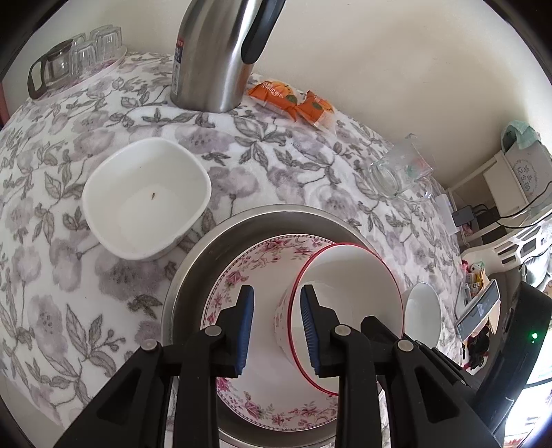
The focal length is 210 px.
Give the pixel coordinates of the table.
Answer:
(293,165)

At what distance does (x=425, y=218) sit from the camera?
40.4 centimetres

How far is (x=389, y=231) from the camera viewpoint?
32.8 cm

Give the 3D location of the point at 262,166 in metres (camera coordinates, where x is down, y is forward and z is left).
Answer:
(-0.096, 0.276, 0.017)

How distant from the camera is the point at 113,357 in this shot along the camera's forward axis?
135 millimetres

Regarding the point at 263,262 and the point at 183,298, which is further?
the point at 263,262

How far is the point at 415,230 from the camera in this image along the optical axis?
1.191ft

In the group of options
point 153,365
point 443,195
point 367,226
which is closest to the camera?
point 153,365

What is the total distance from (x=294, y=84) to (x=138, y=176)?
42.8cm

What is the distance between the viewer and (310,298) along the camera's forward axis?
0.106 meters

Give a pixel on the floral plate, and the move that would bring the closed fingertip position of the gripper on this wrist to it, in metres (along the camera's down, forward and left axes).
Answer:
[241,275], offset (-0.003, 0.041, 0.028)

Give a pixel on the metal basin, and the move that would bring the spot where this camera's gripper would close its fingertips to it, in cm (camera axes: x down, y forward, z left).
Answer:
(193, 261), offset (-1.7, 1.6, 5.9)

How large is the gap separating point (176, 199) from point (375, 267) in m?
0.211

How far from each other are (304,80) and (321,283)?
46.8 cm

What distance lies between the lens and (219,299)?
153 millimetres

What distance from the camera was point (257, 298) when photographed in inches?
7.28

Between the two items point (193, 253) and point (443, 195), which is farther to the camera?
point (443, 195)

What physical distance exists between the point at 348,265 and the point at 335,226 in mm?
50

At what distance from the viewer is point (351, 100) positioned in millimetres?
427

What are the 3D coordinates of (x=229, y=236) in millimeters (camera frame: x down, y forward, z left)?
(0, 167, 37)

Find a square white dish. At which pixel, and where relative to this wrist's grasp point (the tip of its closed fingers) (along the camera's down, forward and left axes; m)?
(147, 198), offset (-0.078, 0.072, 0.143)
